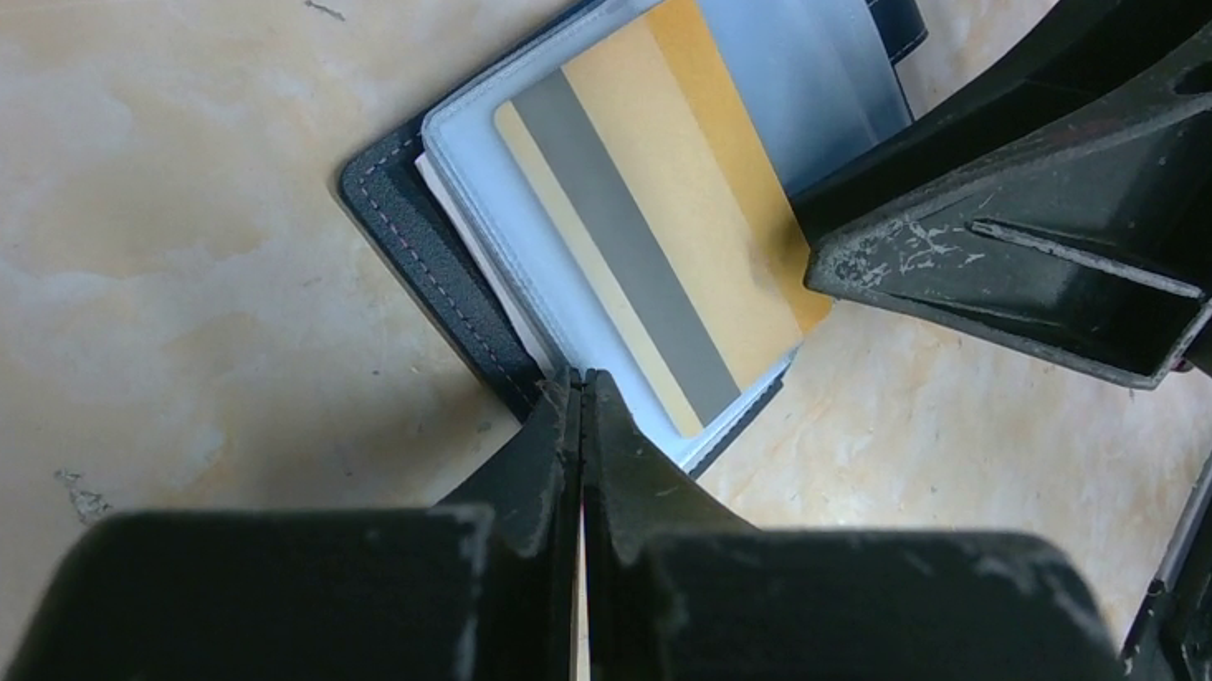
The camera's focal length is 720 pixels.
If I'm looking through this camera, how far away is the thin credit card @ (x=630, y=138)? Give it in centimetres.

15.1

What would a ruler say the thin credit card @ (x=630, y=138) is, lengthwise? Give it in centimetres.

8.5

